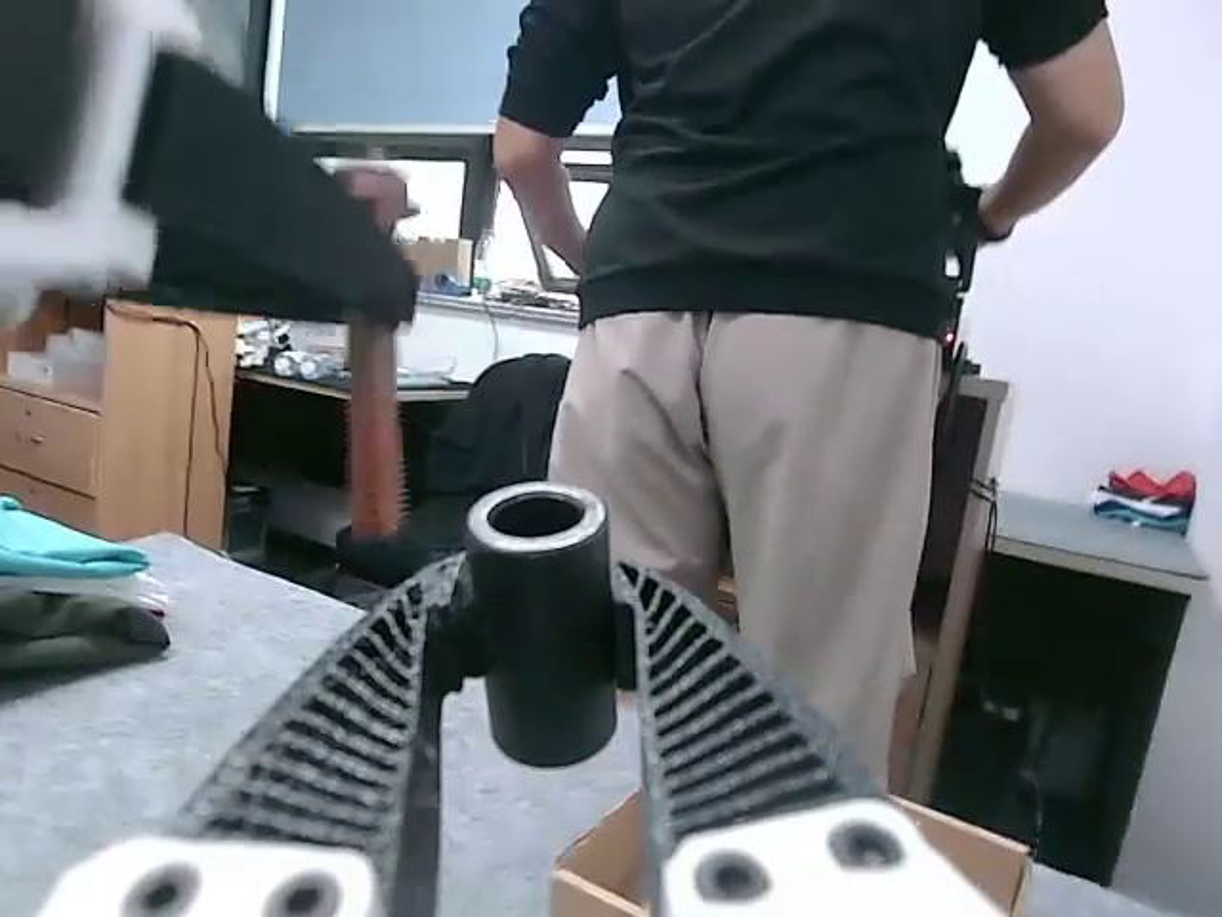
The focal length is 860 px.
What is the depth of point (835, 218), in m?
0.70
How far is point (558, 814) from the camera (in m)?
0.41
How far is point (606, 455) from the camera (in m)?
0.80
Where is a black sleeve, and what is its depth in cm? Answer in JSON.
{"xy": [545, 644], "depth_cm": 11.8}
